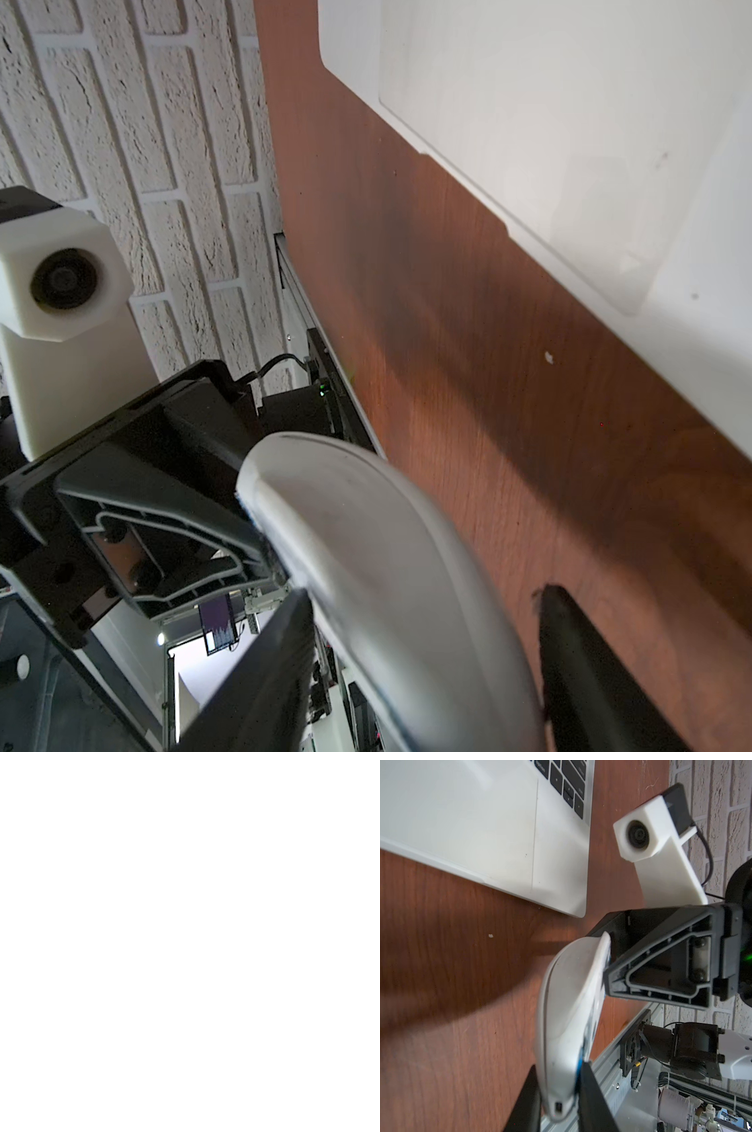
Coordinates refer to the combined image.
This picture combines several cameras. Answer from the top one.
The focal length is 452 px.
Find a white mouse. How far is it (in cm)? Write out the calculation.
Location: (386, 575)
Edge pixels: (331, 643), (477, 562)
Apparent size = sqrt((477 - 331)^2 + (643 - 562)^2) = 167 px
True size ≈ 3.1 cm
Depth = focal length * true size / apparent size = 452 * 3.1 / 167 = 8.4 cm
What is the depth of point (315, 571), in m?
0.09
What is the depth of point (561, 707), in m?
0.08
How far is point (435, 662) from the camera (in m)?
0.08
